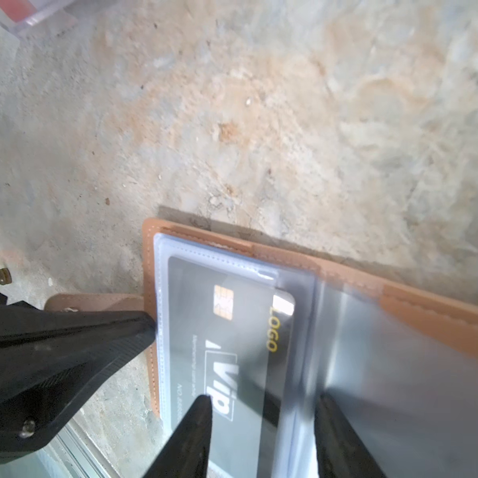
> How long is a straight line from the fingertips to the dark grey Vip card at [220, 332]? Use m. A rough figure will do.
0.03
